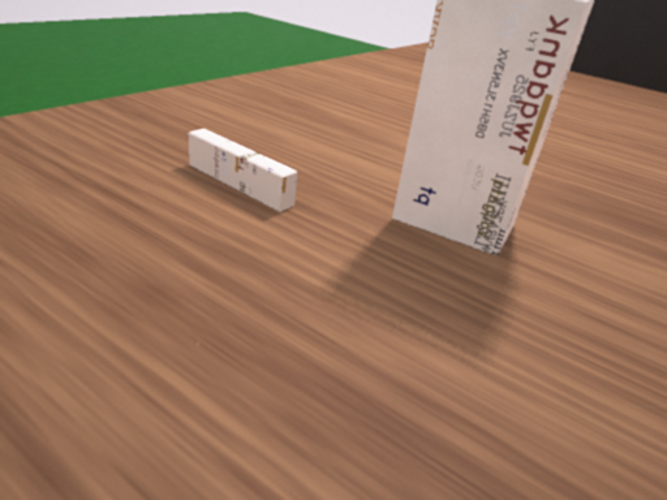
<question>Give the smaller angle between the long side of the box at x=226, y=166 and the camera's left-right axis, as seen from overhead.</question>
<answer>39 deg</answer>
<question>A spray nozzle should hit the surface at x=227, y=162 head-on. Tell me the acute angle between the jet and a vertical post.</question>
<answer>90 deg</answer>
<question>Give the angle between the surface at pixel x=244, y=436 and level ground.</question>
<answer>0 deg</answer>
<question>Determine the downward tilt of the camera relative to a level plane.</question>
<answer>32 deg</answer>
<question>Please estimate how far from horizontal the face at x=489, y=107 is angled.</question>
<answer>90 deg</answer>
